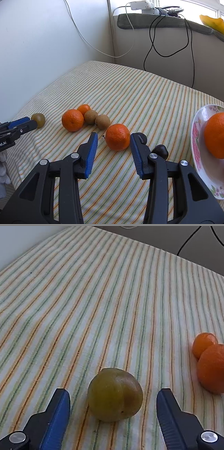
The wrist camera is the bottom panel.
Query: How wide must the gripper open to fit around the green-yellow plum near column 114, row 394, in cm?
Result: Approximately 3.2 centimeters
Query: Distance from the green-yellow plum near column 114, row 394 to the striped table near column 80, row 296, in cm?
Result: Approximately 12.1 centimeters
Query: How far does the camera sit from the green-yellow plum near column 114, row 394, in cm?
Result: Approximately 11.7 centimeters
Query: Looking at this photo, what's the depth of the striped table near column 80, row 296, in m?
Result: Approximately 0.211 meters
